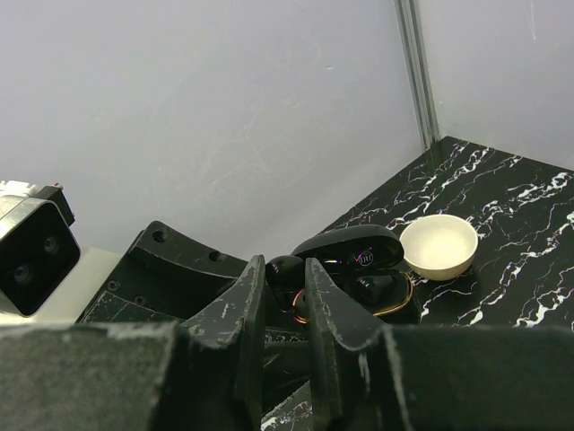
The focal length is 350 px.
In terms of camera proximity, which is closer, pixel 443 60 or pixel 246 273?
pixel 246 273

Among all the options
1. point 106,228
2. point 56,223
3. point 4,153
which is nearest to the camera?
point 56,223

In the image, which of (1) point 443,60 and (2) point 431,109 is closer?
(1) point 443,60

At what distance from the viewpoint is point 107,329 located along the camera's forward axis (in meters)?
0.04

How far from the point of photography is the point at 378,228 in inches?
5.96

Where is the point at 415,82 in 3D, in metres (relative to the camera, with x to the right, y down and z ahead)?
(0.271, -0.297, 0.756)

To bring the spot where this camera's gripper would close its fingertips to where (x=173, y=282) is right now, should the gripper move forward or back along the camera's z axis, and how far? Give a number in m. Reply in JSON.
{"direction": "forward", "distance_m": 0.042}

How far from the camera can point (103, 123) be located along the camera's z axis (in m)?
0.52

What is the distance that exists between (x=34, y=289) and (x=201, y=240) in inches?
20.86

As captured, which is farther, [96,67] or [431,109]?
[431,109]

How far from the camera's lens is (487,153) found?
73.2 centimetres

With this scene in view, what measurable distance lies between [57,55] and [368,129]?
0.56 metres

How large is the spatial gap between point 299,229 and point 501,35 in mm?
509

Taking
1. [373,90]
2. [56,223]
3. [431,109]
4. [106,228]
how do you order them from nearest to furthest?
[56,223] < [106,228] < [373,90] < [431,109]

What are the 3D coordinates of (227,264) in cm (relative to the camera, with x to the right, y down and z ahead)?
(-3.4, 2.4, 19.0)

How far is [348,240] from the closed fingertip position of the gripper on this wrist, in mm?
28

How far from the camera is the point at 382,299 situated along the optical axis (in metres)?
0.14

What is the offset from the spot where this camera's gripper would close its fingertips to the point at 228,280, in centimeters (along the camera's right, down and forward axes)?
(-3.1, 1.3, 3.5)

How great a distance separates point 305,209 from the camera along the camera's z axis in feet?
2.53

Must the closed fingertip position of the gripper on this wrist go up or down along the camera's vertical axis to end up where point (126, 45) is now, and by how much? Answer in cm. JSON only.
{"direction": "up", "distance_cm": 26.8}

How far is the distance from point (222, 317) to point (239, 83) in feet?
1.88

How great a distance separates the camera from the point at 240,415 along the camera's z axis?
0.07 m

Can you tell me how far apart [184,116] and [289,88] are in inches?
7.72

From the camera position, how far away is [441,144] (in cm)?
81.2

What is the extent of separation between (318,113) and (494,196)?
363 mm

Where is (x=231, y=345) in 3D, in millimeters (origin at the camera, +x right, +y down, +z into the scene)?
(-10, 22, 61)

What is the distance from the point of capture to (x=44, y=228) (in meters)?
0.16
